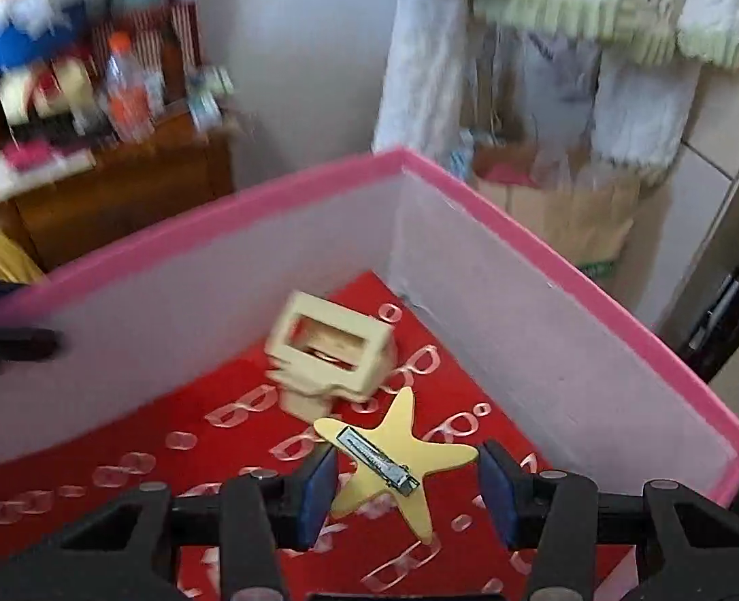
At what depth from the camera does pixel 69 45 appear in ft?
2.382

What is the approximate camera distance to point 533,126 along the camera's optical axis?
1.154 metres

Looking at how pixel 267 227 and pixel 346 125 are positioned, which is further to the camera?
pixel 346 125

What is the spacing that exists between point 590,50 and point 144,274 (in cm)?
103.0

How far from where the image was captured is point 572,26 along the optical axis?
529mm

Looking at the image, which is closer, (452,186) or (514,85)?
(452,186)

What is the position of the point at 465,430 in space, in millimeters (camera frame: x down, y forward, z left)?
(62, 234, -46)

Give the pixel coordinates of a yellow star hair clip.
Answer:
(391, 448)

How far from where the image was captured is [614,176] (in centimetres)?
83.2

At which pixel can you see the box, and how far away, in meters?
[548, 256], 0.193 meters

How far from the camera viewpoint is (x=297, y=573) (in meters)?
0.186

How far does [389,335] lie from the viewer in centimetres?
23.4

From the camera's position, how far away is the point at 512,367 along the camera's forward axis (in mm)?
228

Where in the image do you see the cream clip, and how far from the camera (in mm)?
(330, 352), 237 mm

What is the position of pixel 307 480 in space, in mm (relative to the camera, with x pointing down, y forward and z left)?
(39, 106, 14)

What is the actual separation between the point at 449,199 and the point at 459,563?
0.526 feet

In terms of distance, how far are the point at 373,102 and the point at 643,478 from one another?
1273 millimetres

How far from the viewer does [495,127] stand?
120.6 centimetres

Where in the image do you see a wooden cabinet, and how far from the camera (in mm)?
(126,188), 778 mm

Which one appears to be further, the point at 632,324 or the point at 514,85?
the point at 514,85

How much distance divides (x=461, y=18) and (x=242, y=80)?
70.1 centimetres
